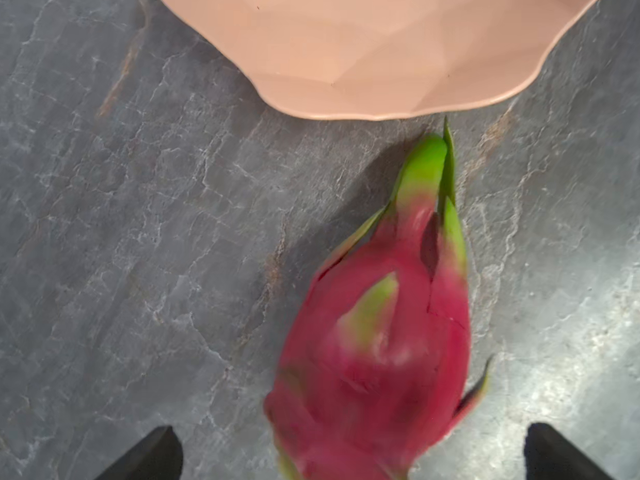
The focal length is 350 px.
From the fingertips, the nearer of the dragon fruit and the fruit bowl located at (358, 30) is the dragon fruit.
